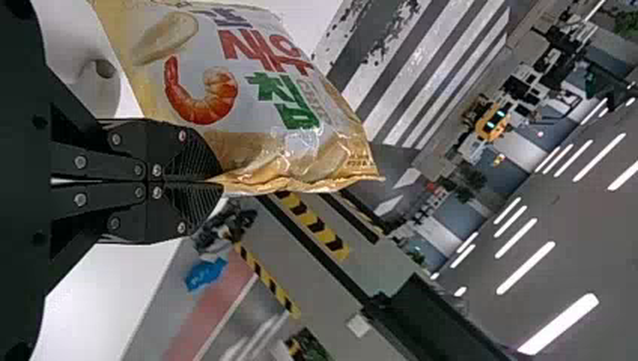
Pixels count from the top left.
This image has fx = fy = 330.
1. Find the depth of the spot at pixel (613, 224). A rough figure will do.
13 feet
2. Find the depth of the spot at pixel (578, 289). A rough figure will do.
12 feet
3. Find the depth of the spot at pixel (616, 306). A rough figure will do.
9 feet
